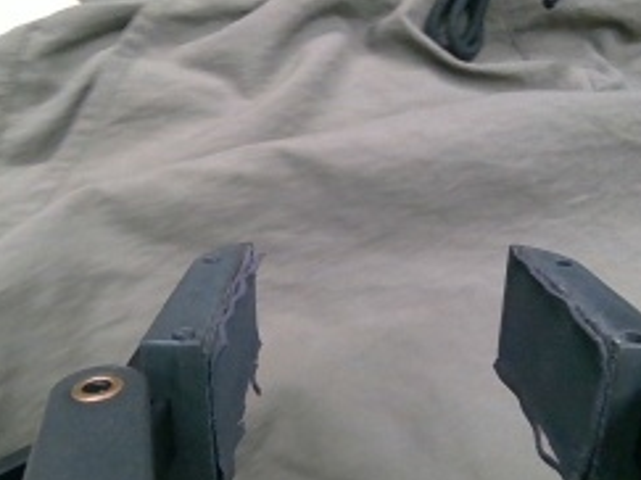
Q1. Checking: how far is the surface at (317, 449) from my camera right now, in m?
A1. about 0.146 meters

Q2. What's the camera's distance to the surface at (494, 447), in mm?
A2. about 149 millimeters

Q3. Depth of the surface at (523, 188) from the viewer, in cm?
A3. about 21.0 centimeters

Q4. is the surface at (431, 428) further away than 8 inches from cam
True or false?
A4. false

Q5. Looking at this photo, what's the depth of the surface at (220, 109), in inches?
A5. about 9.0 inches

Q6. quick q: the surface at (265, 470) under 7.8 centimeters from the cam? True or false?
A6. false

